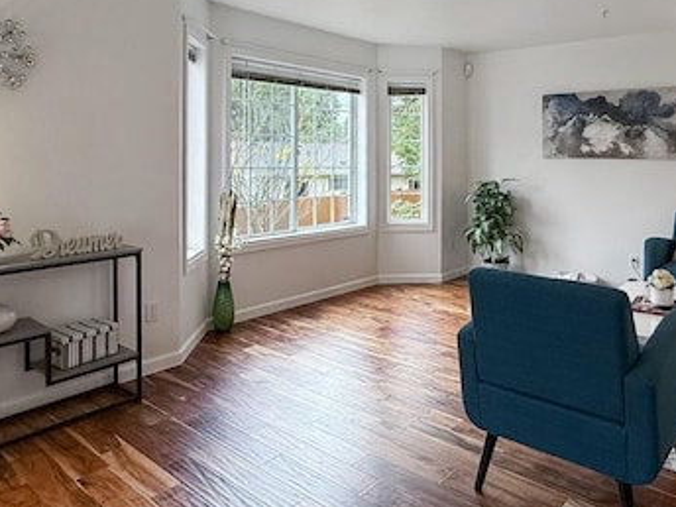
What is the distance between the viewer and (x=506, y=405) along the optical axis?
1980 millimetres

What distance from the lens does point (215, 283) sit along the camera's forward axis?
4.58 meters

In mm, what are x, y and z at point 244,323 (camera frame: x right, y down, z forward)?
(-724, 562, 4662)

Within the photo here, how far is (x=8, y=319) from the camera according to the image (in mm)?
2901

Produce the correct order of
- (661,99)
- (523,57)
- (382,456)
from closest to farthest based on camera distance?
(382,456) → (661,99) → (523,57)

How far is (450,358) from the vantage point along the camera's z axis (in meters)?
3.64

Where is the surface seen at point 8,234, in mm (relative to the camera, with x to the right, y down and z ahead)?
(-1537, -106, 2848)

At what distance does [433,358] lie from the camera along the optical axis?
3.65m

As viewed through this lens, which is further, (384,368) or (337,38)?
(337,38)

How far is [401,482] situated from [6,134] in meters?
2.62

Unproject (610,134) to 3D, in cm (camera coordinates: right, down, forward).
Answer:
(269, -117, 480)

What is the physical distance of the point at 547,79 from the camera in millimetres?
5236

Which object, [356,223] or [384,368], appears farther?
[356,223]

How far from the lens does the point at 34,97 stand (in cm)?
308

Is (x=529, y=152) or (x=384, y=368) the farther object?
(x=529, y=152)

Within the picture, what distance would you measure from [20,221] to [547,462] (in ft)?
9.58

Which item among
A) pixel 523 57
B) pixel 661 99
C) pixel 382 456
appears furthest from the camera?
pixel 523 57

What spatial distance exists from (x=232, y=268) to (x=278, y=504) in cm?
263

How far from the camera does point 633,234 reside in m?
4.79

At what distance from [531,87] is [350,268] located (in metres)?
2.74

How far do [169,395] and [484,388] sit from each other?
6.54 feet

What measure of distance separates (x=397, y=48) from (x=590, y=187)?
2520mm

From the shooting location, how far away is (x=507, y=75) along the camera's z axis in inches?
219
